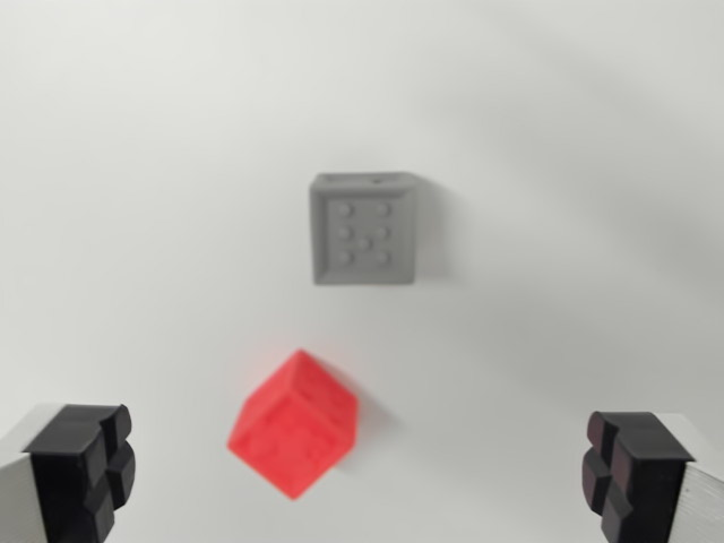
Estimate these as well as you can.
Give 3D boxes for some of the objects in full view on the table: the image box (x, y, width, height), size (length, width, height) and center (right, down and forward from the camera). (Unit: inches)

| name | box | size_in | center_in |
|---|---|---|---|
| gray cube | [310, 172, 107, 112] | [2.1, 2.1, 2.1] | [0.0, -1.1, 12.7] |
| red cube | [227, 351, 130, 148] | [2.2, 2.2, 2.2] | [-1.6, 3.5, 14.0] |

